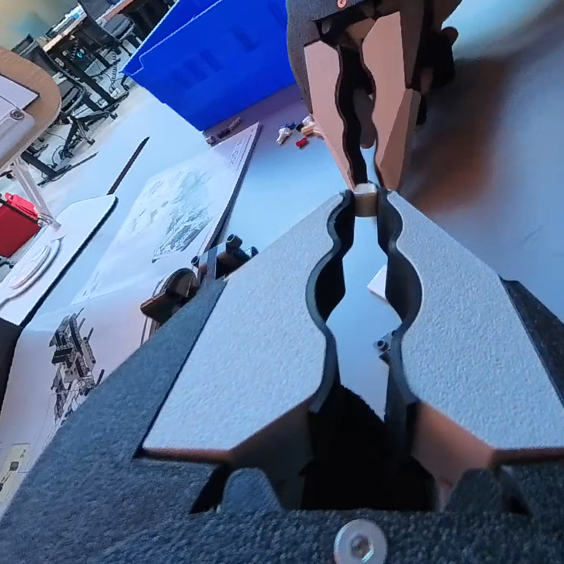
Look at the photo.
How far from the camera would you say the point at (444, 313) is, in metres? 0.084
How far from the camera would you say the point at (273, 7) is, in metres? 0.392
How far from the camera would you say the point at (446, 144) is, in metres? 0.254
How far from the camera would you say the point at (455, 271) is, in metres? 0.094
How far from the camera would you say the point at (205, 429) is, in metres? 0.072
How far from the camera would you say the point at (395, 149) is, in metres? 0.233
